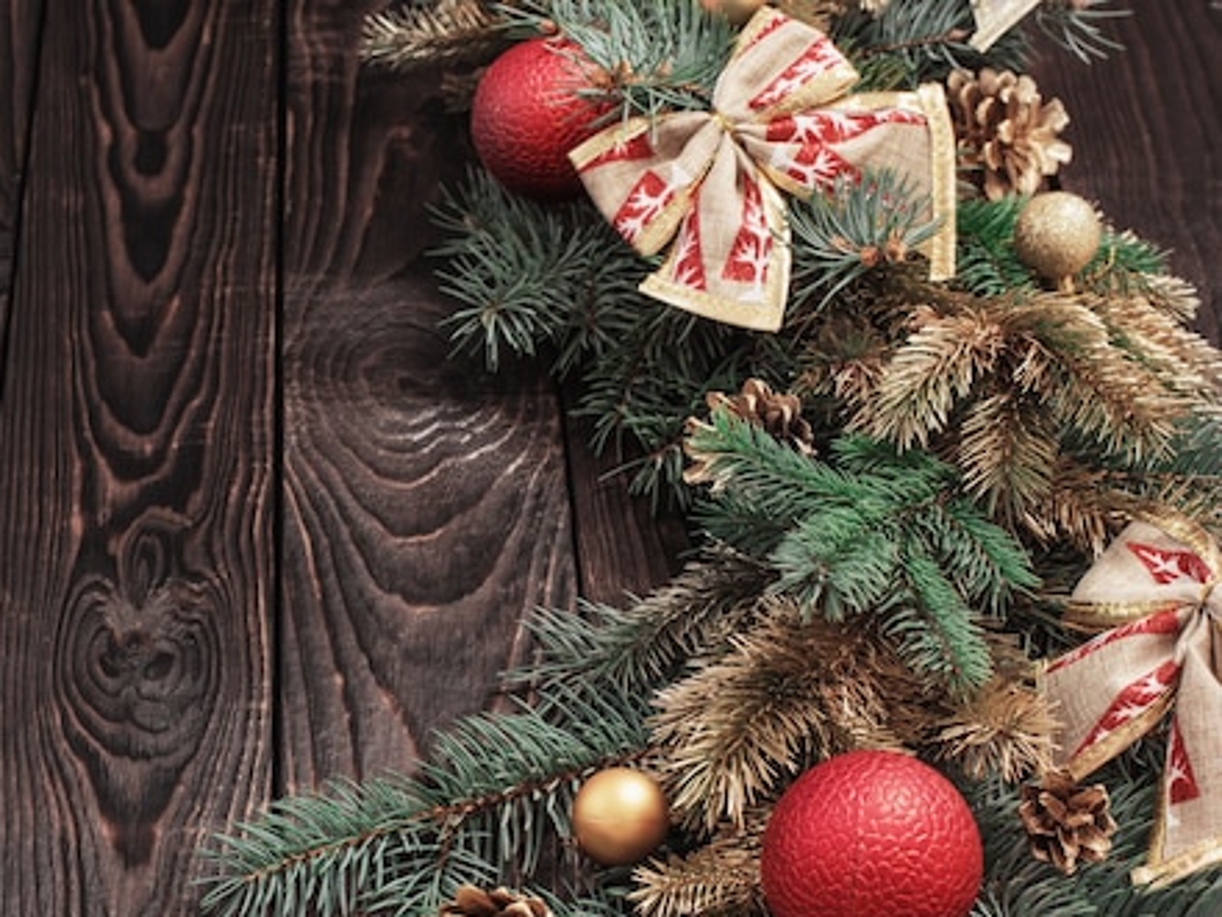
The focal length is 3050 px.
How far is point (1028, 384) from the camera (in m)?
1.173
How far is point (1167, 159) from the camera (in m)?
1.445
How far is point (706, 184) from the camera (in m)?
1.280
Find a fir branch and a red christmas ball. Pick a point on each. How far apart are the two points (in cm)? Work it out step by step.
Fir branch: at (420, 823), depth ≈ 119.3 cm
Red christmas ball: at (870, 862), depth ≈ 105.9 cm
Difference in the image plane ≈ 15.3 cm
Depth difference = 119.3 - 105.9 = 13.4 cm
Straight-line distance = √(difference in the image plane² + depth difference²) = √(15.3² + 13.4²) = 20.3 cm
